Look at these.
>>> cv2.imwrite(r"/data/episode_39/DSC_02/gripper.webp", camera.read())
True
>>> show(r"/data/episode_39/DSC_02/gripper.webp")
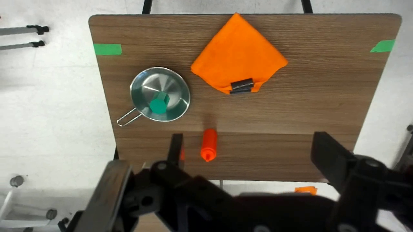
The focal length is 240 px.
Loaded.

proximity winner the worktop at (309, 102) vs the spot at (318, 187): the worktop at (309, 102)
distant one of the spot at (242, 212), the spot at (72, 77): the spot at (72, 77)
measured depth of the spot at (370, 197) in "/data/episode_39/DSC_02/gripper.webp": 3.4 inches
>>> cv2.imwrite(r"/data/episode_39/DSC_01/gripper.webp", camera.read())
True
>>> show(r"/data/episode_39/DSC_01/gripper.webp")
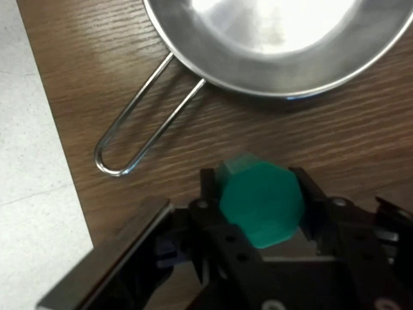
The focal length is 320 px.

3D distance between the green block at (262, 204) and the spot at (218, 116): 2.5 inches
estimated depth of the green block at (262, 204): 5.4 inches
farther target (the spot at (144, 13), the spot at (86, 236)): the spot at (86, 236)
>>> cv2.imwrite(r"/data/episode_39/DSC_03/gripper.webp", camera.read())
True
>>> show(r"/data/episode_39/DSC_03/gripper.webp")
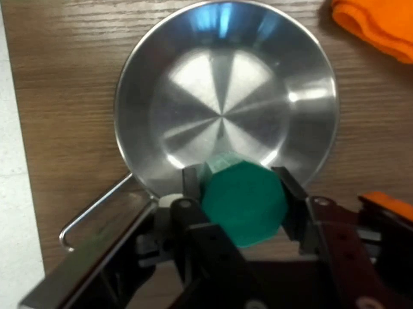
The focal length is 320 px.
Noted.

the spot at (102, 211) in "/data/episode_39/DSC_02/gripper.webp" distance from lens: 3.3 inches
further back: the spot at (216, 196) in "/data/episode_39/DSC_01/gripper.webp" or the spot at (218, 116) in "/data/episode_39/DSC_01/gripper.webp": the spot at (218, 116) in "/data/episode_39/DSC_01/gripper.webp"
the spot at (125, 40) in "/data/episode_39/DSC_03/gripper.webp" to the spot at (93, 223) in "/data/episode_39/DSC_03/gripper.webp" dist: 5.2 inches
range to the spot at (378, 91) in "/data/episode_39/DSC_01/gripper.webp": 6.9 inches
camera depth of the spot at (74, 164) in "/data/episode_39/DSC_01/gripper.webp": 7.4 inches
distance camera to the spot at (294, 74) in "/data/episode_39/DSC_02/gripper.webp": 20.0 inches
